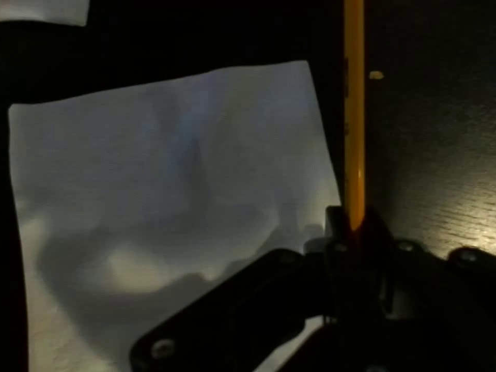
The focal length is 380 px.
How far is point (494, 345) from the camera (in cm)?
7.5
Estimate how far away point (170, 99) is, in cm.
21.2
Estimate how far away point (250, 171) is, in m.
0.20
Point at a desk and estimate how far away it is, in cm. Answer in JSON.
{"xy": [495, 135], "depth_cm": 20.6}
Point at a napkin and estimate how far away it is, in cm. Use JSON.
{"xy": [174, 159], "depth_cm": 20.3}
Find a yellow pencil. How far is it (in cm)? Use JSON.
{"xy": [354, 129], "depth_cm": 15.0}
